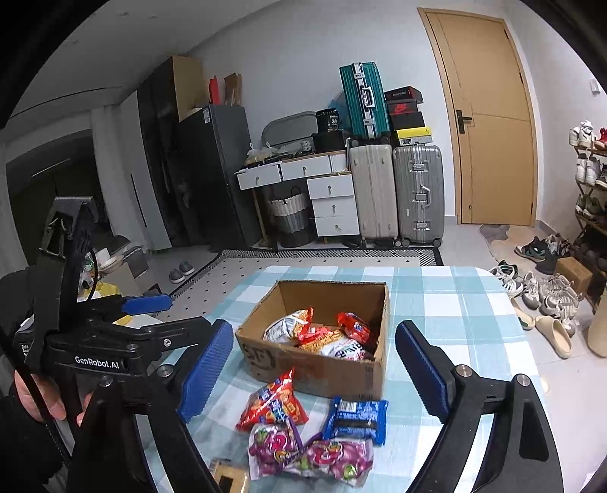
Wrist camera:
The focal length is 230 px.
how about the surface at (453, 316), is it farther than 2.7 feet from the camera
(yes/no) No
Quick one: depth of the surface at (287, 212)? About 6.1 feet.
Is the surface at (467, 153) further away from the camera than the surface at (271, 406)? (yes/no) Yes
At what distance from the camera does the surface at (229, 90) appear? That's 5.9 feet.
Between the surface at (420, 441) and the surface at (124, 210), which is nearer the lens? The surface at (420, 441), it seems.
